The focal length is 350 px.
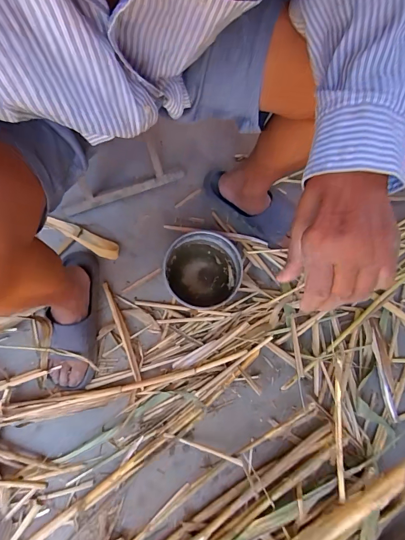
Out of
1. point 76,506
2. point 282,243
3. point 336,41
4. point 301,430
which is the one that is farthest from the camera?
point 282,243

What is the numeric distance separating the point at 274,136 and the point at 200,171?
0.31 meters

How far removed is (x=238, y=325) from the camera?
74.3 centimetres

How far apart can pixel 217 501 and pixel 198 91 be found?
69.5 cm

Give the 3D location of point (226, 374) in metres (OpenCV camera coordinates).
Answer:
(0.047, 0.208, 0.699)

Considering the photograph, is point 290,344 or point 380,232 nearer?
point 380,232

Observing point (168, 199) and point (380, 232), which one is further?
point (168, 199)

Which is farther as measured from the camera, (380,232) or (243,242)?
(243,242)

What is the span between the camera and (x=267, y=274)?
791 mm

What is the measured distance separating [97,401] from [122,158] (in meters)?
0.55

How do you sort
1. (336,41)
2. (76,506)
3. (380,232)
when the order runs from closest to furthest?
(380,232)
(336,41)
(76,506)

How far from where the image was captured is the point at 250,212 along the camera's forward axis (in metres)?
0.79

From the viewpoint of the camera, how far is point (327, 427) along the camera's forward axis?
0.66m

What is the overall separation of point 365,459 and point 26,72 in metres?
0.79

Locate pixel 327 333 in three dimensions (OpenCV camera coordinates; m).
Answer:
(0.271, 0.137, 0.757)

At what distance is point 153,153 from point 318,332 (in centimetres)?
53.0

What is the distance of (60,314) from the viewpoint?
66.5 cm

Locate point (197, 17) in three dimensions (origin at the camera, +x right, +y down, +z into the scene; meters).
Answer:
(-0.005, -0.210, 0.291)

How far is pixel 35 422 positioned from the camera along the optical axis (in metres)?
0.67

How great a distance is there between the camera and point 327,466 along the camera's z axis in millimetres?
676

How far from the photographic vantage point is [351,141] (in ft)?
0.94

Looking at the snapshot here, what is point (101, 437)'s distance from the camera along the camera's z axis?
67.0 cm

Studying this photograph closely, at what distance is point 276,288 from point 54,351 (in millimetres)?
479
